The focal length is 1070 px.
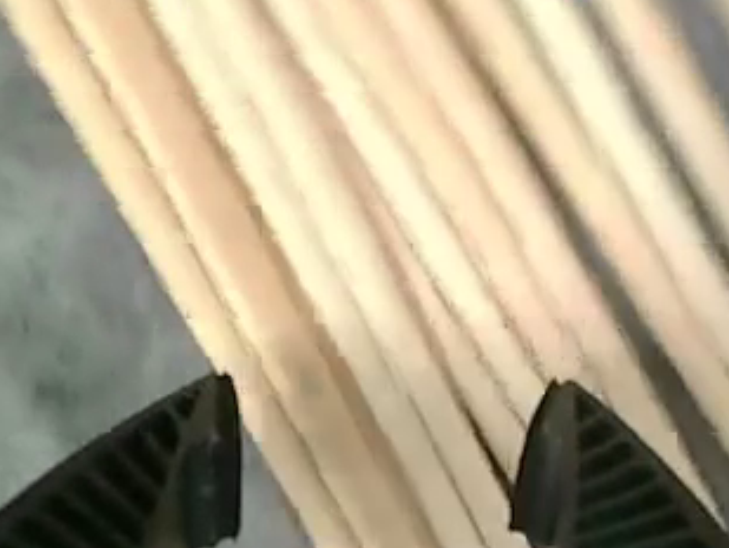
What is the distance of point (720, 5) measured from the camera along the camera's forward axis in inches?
5.41

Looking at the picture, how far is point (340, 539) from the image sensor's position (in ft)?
0.552

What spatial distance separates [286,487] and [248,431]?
0.036 ft

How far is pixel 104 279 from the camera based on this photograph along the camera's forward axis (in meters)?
0.146

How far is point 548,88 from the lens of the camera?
0.139 m

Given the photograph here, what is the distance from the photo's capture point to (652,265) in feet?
0.504

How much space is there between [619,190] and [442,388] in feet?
0.123

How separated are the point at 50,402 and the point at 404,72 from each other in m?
0.070

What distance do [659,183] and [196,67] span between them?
6.4cm

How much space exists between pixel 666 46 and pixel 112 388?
8.9 cm

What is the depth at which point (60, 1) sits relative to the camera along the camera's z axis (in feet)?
0.411

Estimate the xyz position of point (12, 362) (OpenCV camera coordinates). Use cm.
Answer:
(-5.0, 1.3, 15.0)

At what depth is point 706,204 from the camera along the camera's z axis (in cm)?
15.2

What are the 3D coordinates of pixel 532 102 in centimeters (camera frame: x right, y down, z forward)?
(2.2, -2.2, 14.0)

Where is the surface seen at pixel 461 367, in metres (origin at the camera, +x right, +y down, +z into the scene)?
(0.014, 0.013, 0.156)

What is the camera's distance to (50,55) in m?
0.129

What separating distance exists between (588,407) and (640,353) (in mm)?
36

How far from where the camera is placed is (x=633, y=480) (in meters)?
0.114
